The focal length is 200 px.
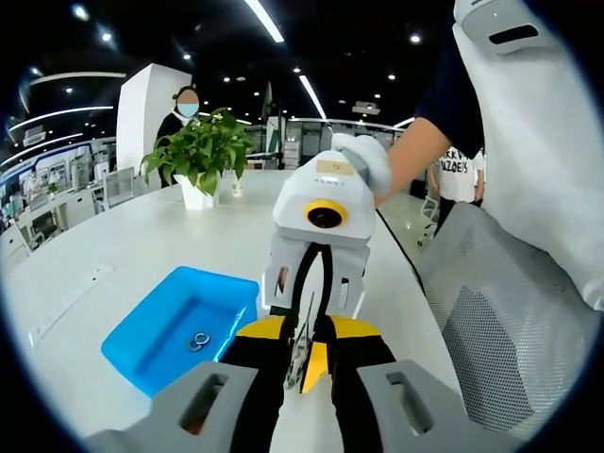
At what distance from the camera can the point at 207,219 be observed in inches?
21.15

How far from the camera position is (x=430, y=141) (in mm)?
230

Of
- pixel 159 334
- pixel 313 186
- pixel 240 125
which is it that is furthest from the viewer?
pixel 240 125

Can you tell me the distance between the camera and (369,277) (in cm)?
31.9

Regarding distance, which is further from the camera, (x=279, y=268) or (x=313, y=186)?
(x=279, y=268)

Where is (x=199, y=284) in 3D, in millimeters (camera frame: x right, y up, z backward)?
(-140, -75, -229)

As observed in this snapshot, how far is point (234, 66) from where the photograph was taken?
2.684m

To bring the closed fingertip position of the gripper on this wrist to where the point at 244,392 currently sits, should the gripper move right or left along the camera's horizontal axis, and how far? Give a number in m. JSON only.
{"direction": "left", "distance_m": 0.023}

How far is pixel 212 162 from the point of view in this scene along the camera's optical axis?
53.3 cm

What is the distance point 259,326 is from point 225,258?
0.971 feet

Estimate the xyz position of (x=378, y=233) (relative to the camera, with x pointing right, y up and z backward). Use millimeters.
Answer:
(192, -16, -498)

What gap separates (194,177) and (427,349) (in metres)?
0.649

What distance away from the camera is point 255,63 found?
2.698 m

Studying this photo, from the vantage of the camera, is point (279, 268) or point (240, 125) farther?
point (240, 125)

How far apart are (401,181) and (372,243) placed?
22.1 cm

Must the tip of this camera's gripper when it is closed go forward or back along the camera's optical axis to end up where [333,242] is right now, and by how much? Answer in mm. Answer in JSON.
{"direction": "forward", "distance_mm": 40}

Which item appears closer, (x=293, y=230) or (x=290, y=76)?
(x=293, y=230)

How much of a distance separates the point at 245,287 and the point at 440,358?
251 millimetres

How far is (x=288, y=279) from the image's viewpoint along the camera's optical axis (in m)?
0.156

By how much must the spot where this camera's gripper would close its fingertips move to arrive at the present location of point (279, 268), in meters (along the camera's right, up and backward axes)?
(-0.025, 0.025, -0.044)

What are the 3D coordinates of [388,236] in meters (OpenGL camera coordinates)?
(0.213, -0.023, -0.482)

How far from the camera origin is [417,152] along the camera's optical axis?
23.5 centimetres

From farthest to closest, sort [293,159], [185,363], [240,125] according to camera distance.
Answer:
[293,159], [240,125], [185,363]

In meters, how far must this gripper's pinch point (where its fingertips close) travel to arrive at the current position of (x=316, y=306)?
0.149

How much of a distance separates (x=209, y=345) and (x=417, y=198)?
535.4 centimetres

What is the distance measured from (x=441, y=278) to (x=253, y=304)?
0.291m

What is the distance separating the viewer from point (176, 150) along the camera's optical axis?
48.9 cm
